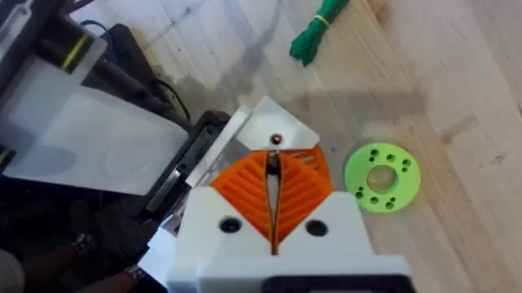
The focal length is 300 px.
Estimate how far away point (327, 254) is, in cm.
11.9
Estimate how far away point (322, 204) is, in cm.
15.1
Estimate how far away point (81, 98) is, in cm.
15.3
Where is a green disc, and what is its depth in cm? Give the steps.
Location: (388, 199)
Opposite edges: (344, 177), (420, 177)
Size in pixels = 420 - 344 = 76 px
Actual size ≈ 8.9 cm
Distance = focal length × actual size / size in pixels = 300 × 8.9 / 76 = 35.1 cm
